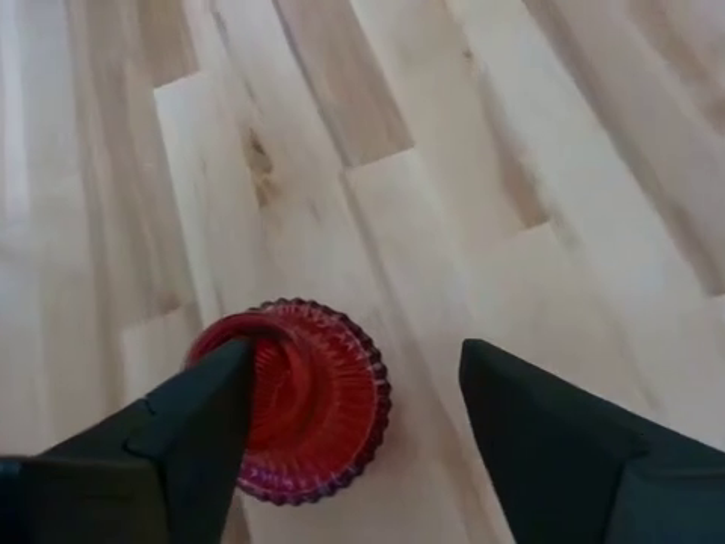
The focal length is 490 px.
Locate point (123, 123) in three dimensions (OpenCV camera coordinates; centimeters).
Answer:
(-14.6, -9.1, 28.7)

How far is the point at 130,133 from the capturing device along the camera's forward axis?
0.284 m

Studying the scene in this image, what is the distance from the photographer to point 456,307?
23.4 cm

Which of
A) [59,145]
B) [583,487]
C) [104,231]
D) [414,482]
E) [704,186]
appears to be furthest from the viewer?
[59,145]

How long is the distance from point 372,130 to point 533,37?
0.343 ft

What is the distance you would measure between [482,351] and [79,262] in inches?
9.52

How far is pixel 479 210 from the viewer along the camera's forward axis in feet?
0.815

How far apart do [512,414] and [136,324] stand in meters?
0.213

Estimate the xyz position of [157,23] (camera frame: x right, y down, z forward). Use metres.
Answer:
(-0.135, -0.164, 0.311)

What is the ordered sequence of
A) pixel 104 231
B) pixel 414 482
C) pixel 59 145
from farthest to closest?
pixel 59 145 → pixel 104 231 → pixel 414 482

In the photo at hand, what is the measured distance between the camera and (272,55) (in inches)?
11.53

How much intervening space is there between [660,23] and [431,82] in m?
0.124

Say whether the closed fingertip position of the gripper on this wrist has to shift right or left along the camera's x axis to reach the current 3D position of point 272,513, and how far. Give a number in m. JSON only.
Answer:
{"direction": "left", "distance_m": 0.040}

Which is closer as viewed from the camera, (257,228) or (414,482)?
(414,482)

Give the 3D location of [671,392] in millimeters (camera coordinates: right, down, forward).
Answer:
(129, 50, 215)

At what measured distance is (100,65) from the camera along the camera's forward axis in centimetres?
30.4

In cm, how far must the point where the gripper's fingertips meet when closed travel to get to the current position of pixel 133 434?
5.7

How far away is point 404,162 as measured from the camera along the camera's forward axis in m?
0.261

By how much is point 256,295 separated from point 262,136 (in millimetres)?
94

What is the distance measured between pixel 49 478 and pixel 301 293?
0.681 feet

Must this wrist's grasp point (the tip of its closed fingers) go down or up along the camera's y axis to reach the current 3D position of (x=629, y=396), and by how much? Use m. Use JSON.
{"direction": "down", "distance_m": 0.033}

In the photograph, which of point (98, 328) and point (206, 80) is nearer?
point (98, 328)

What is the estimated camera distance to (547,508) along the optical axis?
0.077 m

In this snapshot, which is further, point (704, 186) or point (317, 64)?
point (317, 64)

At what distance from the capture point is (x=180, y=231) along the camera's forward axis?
0.259m

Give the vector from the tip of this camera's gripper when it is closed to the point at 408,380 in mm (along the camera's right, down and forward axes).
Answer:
(20, 29, 115)

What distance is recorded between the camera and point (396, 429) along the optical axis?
218 mm
